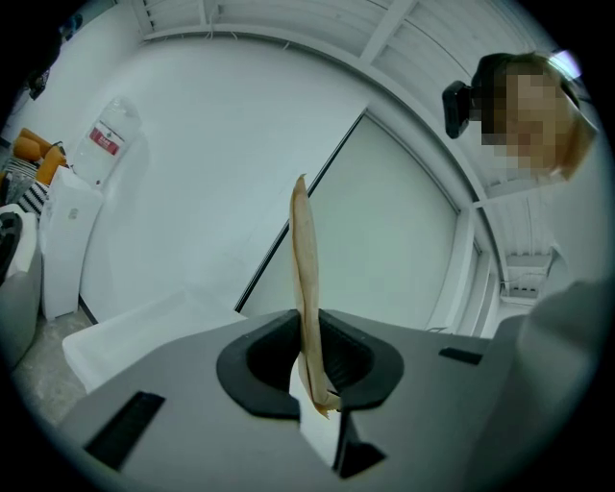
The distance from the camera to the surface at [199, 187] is 533 millimeters.
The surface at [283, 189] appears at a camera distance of 620 millimeters.
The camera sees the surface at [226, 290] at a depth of 529 millimeters.
